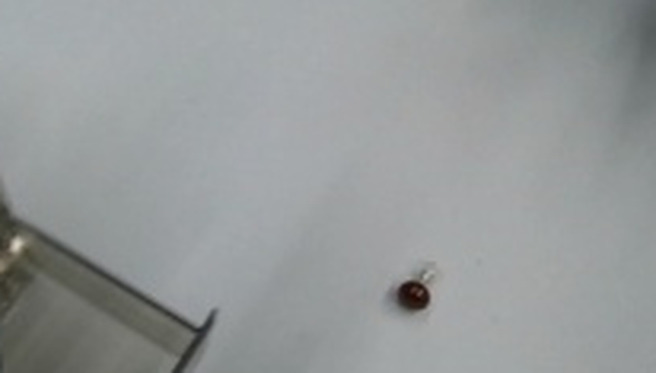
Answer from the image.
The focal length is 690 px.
Which has the larger depth value, the spot at pixel column 202, row 145 or the spot at pixel column 520, row 7?
[a] the spot at pixel column 202, row 145
[b] the spot at pixel column 520, row 7
b
From the camera's viewpoint, is the spot at pixel column 632, row 14 closer in than the spot at pixel column 93, row 160?
[a] Yes
[b] No
b
At what distance from the camera does the spot at pixel column 36, row 329 appear?
[a] 214 millimeters
[b] 446 millimeters
[c] 929 millimeters
[d] 1934 millimeters
a
The spot at pixel column 36, row 329 is how far from the spot at pixel column 93, row 160?
[a] 113 millimeters
[b] 193 millimeters
[c] 67 millimeters
c
camera to the spot at pixel column 141, row 7 distance pls
[a] 436 millimeters
[b] 294 millimeters
b
